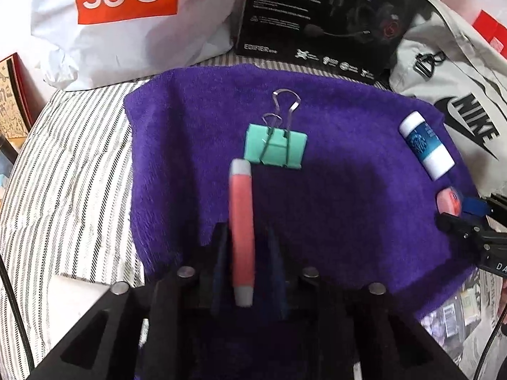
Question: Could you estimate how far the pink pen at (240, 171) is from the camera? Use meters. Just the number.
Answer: 0.133

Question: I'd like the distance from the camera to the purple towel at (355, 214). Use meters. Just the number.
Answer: 0.148

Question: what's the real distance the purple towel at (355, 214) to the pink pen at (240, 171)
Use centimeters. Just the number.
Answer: 9.1

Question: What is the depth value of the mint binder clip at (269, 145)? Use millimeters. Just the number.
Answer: 151

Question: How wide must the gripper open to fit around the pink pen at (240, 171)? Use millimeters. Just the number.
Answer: 12

